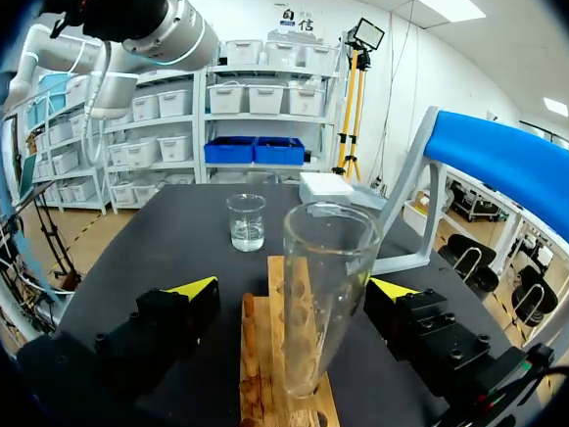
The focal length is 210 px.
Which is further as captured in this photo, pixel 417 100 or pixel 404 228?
pixel 417 100

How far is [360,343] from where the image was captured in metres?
0.201

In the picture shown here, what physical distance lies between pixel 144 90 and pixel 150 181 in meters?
1.051

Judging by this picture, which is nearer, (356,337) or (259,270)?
(356,337)

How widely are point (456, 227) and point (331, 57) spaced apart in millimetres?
2113

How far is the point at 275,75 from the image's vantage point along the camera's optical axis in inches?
65.02

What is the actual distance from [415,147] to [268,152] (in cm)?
149.8

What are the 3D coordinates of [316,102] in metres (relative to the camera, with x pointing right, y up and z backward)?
(0.251, 0.890, -1.472)

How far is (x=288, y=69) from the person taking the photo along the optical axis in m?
1.357

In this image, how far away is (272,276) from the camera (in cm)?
18.8

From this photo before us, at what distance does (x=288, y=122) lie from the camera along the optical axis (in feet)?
6.771

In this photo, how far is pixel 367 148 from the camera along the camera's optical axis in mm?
2256

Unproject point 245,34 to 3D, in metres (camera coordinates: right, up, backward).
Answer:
(-0.443, 1.870, -1.537)

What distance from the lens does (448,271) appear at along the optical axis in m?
0.296

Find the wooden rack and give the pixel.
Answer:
[268, 396]

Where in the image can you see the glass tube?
[326, 263]

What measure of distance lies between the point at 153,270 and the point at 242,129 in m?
2.050

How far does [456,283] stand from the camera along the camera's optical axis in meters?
0.265

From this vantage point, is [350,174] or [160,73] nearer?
[160,73]
